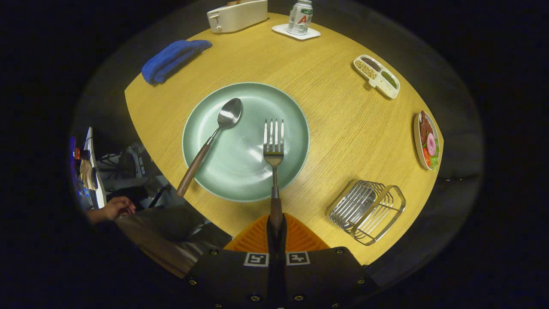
1. distance camera the green plate at 240,180
Answer in millimeters. Answer in JSON.
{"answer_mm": 216}
2. How far does the camera sit from the surface at 230,180 (millimeters)? Answer in JSON.
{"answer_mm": 214}
3. The surface at 299,159 — depth (millimeters)? Answer in JSON.
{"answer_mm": 211}
